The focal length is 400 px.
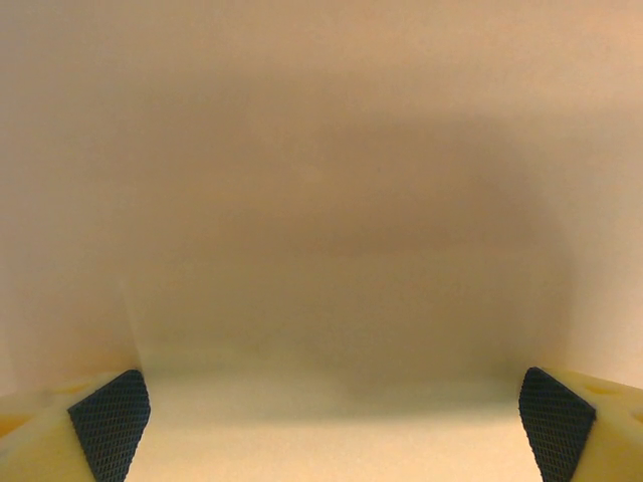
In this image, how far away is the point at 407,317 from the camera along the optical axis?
0.291 ft

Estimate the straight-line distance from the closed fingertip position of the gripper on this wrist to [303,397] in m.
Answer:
0.007

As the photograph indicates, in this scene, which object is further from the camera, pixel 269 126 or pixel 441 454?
pixel 441 454

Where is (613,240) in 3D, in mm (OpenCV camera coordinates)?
(62, 0, 84)

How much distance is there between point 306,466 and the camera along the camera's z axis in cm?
10.1

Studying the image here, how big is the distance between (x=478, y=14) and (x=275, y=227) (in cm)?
5.5

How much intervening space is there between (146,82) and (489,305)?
0.085 m

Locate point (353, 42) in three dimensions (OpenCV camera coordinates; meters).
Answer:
(0.005, -0.037, 0.072)

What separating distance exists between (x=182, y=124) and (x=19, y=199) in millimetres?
38

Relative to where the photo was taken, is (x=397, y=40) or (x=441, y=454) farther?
(x=441, y=454)

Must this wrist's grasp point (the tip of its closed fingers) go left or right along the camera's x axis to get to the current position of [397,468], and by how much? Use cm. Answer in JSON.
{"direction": "right", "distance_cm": 1.7}

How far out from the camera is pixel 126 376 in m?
0.085

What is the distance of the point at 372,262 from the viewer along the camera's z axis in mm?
85

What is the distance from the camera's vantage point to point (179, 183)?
79mm

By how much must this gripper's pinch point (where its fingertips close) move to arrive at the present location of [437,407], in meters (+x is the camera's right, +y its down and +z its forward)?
(0.026, 0.006, 0.003)

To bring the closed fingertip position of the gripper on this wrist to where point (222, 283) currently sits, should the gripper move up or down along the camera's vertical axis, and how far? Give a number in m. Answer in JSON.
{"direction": "up", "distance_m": 0.026}

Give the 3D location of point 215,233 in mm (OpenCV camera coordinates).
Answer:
(-23, -2, 82)

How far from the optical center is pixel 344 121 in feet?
0.249

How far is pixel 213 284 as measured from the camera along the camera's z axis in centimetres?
8.5

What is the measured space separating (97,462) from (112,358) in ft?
0.073

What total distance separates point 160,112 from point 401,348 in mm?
72

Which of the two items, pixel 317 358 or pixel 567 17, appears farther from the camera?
pixel 317 358

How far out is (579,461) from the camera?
0.072 metres

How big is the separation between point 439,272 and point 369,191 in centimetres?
2.4

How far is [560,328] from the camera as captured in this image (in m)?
0.090
